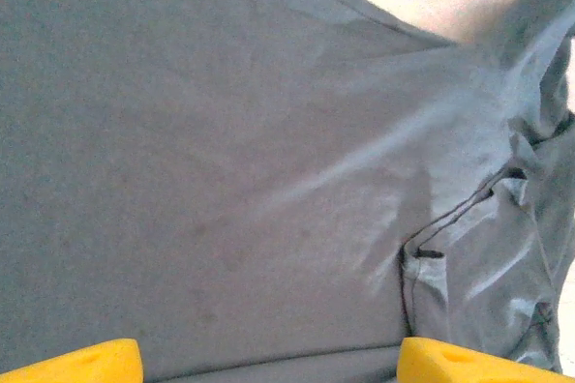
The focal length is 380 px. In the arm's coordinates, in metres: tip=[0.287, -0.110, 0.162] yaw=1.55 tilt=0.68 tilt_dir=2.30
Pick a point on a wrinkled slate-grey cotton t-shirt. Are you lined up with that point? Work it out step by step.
Wrinkled slate-grey cotton t-shirt: at (268, 182)
Spot straight below the gripper: (139, 276)
Gap right in the image ≈ 0.083 m
Gap up in the image ≈ 0.056 m
Image right, in the arm's axes = (cos(yaw), sin(yaw)) = (cos(1.55), sin(1.55)) = (0.021, 1.000)
Image up, in the arm's axes = (-sin(yaw), cos(yaw)) = (-1.000, 0.021)
Move = gap right × image right + gap up × image up = 0.083 × (0.021, 1.000) + 0.056 × (-1.000, 0.021) = (-0.054, 0.084) m
Target = tip + move = (0.287, -0.110) + (-0.054, 0.084) = (0.233, -0.026) m
Distance to move = √((-0.054)² + 0.084²) = 0.100 m
Lined up (within 0.02 m)? 0.100 ≥ 0.02, so no
